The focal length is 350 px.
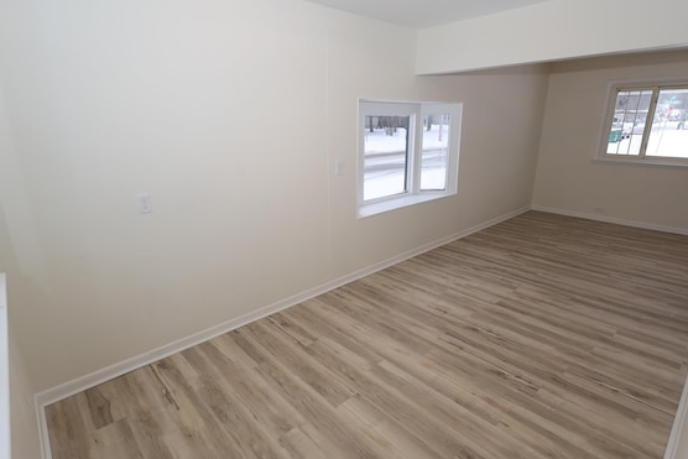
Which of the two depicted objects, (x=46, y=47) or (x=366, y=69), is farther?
(x=366, y=69)

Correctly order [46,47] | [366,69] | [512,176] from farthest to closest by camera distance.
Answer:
[512,176] → [366,69] → [46,47]

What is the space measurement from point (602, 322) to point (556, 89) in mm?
4367

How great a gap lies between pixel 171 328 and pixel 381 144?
2678 mm

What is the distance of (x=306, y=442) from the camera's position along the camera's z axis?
1787 mm

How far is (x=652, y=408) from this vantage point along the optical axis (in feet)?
6.51

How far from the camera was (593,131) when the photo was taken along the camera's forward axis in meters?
5.47

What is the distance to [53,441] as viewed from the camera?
177 centimetres

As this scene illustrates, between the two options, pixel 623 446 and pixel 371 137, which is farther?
pixel 371 137

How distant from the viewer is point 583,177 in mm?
5687

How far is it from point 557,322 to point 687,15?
2.22 m

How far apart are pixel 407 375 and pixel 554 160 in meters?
5.29

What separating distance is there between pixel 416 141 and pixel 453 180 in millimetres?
777

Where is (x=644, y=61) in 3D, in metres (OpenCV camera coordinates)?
(4.19, -2.36, 4.86)

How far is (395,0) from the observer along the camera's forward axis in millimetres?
2568

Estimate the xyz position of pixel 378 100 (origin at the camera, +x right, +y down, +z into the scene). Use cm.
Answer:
(33, -125, 334)

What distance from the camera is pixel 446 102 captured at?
3.99 meters

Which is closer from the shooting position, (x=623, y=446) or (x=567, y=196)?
(x=623, y=446)

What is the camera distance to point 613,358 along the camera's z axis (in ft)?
7.95

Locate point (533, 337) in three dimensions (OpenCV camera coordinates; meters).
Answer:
(1.43, 0.81, 2.65)

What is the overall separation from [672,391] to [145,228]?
3.34m

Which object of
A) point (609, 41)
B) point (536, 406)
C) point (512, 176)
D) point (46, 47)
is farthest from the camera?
point (512, 176)

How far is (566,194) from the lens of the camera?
5.92 metres
